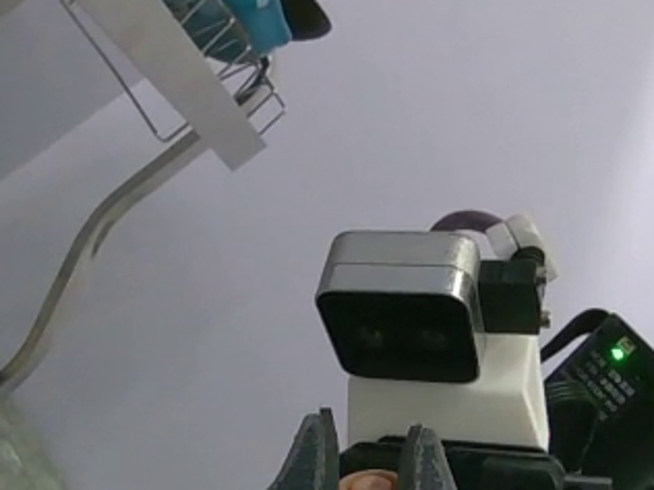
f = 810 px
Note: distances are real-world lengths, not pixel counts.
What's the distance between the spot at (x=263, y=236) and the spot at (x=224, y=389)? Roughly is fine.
Around 17 centimeters, point to point.
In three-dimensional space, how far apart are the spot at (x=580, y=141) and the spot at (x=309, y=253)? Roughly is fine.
Just about 32 centimeters.
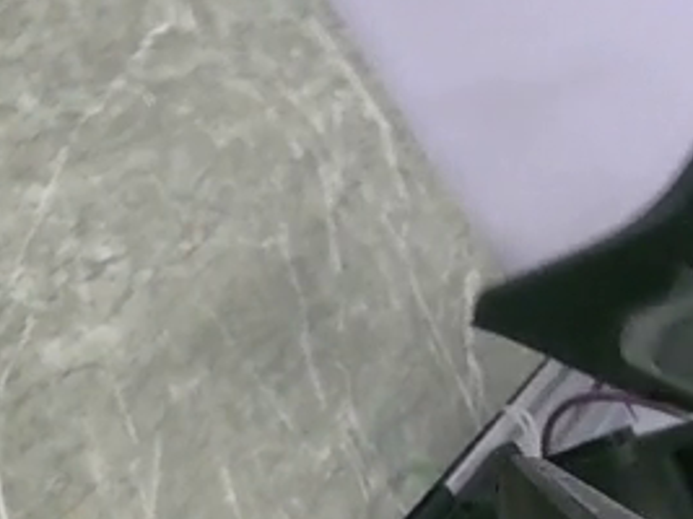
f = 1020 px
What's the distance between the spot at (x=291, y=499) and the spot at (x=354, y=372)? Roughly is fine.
Around 11 centimeters, point to point.
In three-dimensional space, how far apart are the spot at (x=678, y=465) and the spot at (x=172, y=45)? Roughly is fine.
Just about 37 centimeters.
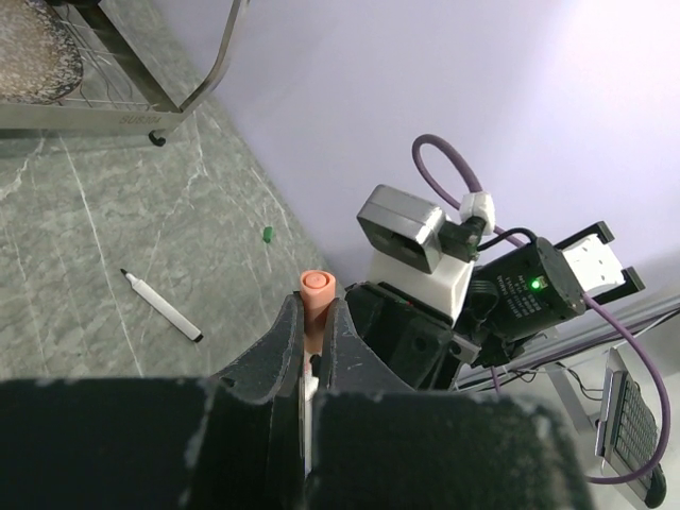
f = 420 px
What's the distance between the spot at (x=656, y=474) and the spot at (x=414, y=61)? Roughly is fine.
Around 93 centimeters, point to point.
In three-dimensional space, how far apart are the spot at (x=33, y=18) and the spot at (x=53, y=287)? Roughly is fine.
Just about 29 centimeters.
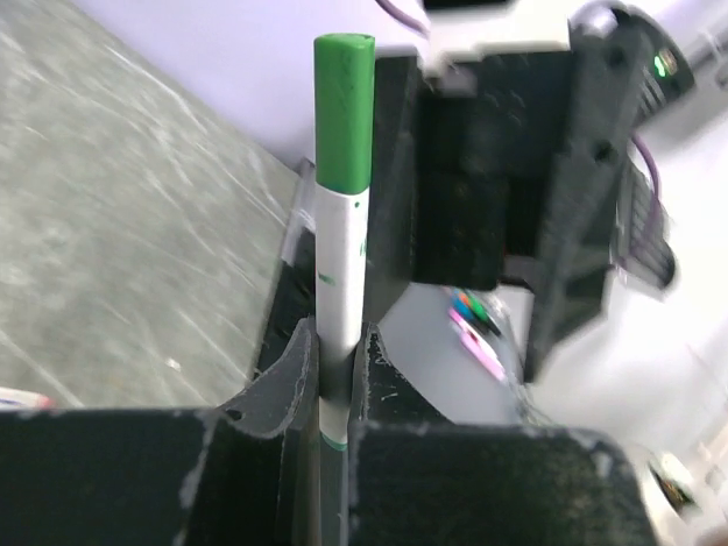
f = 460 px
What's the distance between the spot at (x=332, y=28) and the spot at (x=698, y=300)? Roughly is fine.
Around 112 centimeters, point to point.
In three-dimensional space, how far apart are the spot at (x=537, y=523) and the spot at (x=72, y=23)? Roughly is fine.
Just about 73 centimeters.
